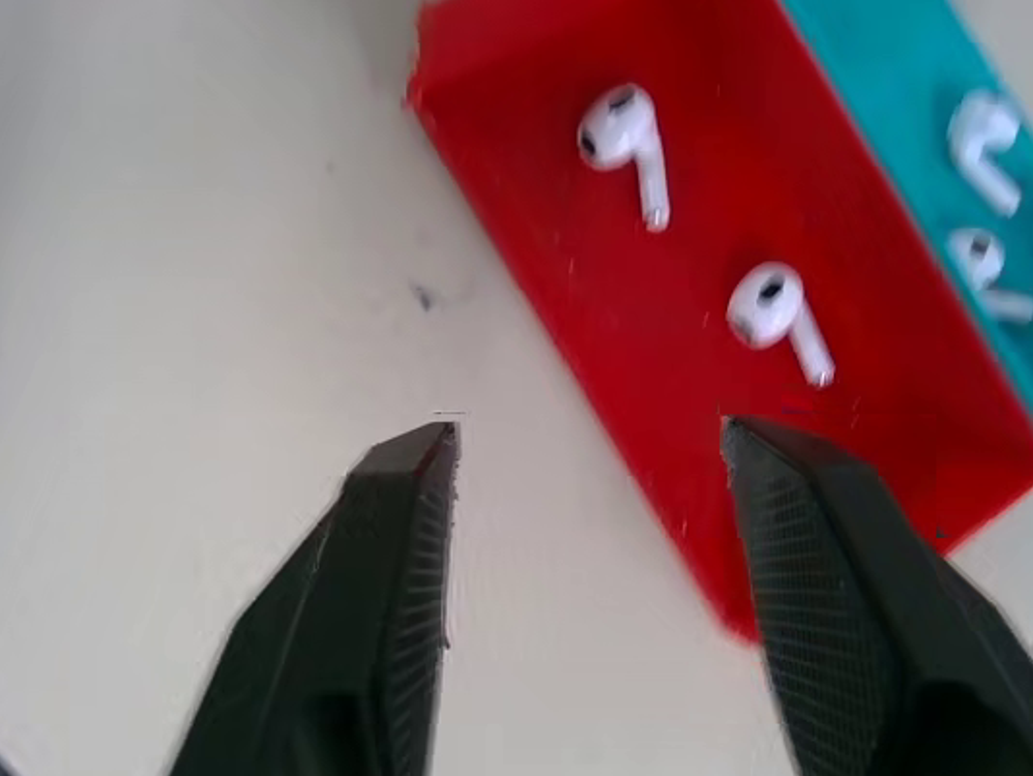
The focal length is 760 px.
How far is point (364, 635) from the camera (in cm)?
6.1
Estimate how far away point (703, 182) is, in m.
0.208
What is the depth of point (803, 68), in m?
0.177
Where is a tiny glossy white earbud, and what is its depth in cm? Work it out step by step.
Pixel: (983, 130)
Endpoints: (982, 89), (985, 200)
Apparent size = √((985 - 982)² + (200 - 89)²) = 111 px
Actual size ≈ 3.2 cm
Distance = focal length · actual size / apparent size = 760 · 3.2 / 111 = 21.9 cm
